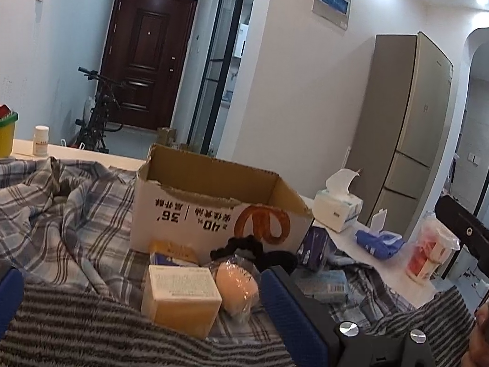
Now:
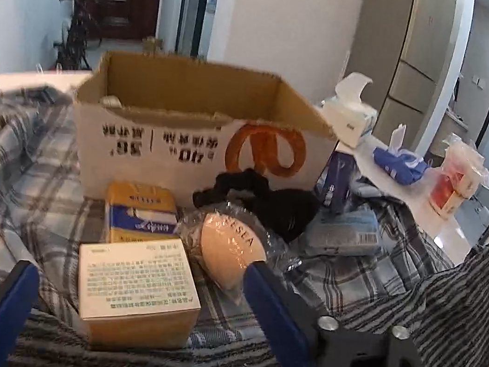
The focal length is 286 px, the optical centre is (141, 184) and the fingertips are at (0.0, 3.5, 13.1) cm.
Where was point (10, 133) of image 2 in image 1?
[78, 194]
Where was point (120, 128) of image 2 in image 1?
[167, 202]
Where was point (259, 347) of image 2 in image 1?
[255, 347]
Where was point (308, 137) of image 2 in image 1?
[292, 216]
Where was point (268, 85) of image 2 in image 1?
[269, 180]
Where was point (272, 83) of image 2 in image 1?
[271, 179]
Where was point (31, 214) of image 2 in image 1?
[90, 255]
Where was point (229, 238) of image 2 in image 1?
[236, 277]
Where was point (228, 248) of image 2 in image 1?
[235, 284]
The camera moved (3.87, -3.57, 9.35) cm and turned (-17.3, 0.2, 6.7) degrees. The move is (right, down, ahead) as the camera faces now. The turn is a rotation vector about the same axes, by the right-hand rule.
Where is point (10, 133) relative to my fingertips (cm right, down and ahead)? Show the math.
In image 1: (78, 194)
Lens distortion: too large to triangulate
Estimated depth ≈ 24.4 cm
Right of the camera ≈ -12.2 cm
Down from the camera ≈ -4.8 cm
Offset = (right, down, depth) - fingertips = (-12.2, -4.8, 24.4) - (0.0, 3.5, 13.1) = (-12.2, -8.3, 11.3) cm
Between the fingers? no
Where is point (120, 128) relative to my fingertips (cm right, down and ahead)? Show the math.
In image 1: (167, 202)
Lens distortion: small
Without the rotation = (167, 202) rotated by (17.3, -0.2, -6.7) degrees = (164, 111)
Parallax in x = 164 - 120 = 44 px
Pixels from centre = 164 - 141 = 23 px
Depth = (focal length × move right - pixels from centre × move ahead) / parallax = (286 × 3.87 - 23 × 9.35) / 44 = (1106.82 - 215.05) / 44 = 891.77 / 44 = 20.3 cm
Right of the camera = (x - centre x) × depth / focal length = (120 - 141) × 20.3 / 286 = -1.5 cm
Down from the camera = (y - centre y) × depth / focal length = (128 - 184) × 20.3 / 286 = -4.0 cm
Offset = (right, down, depth) - fingertips = (-1.5, -4.0, 20.3) - (0.0, 3.5, 13.1) = (-1.5, -7.5, 7.2) cm
Between the fingers? no
